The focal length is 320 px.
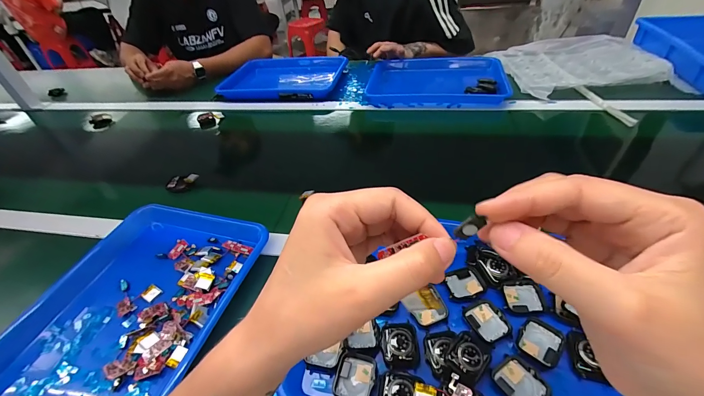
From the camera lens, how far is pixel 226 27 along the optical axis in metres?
1.160

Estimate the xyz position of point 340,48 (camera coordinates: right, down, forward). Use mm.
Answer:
(-43, -562, 1196)

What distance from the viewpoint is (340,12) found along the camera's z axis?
1.164 meters

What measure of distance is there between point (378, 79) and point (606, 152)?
5.497 feet

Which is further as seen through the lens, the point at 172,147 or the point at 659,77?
the point at 172,147

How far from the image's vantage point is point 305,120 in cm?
164.8

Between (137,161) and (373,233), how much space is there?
108.8cm

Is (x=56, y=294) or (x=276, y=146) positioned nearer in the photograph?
(x=56, y=294)

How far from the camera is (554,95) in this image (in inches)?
28.89

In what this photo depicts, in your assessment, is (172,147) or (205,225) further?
(172,147)

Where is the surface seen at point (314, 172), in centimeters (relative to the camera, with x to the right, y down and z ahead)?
(-21.1, -14.1, 177.7)

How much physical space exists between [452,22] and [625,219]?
3.234 feet

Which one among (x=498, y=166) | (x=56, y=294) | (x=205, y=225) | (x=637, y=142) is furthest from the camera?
(x=498, y=166)

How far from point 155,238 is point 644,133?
1.743 meters

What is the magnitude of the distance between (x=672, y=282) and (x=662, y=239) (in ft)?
0.055

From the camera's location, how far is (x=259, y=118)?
152.6 cm

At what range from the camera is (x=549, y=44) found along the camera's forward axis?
0.842 meters

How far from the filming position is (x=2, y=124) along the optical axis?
1.104 m

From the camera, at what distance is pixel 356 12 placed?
1120 mm

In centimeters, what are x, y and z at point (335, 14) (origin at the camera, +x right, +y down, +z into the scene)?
(-6.2, -69.1, 119.7)

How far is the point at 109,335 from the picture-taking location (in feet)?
1.271

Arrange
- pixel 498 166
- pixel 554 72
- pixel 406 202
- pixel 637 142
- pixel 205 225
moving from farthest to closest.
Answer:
pixel 498 166 > pixel 637 142 > pixel 554 72 > pixel 205 225 > pixel 406 202

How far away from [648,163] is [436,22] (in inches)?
44.23
